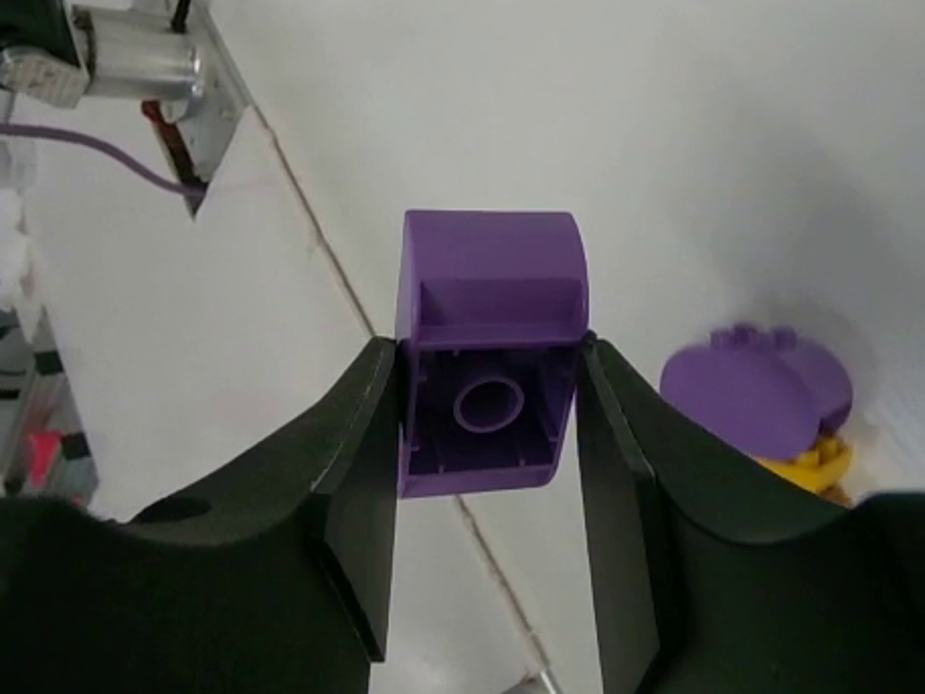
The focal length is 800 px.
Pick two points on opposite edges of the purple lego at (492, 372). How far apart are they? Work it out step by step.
Physical size ≈ 5.2 cm
Opposite edges: (492, 213), (492, 488)
Size in pixels = 488 − 213 = 275 px
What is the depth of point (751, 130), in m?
0.308
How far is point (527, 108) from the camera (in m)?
0.388
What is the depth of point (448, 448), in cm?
14.6
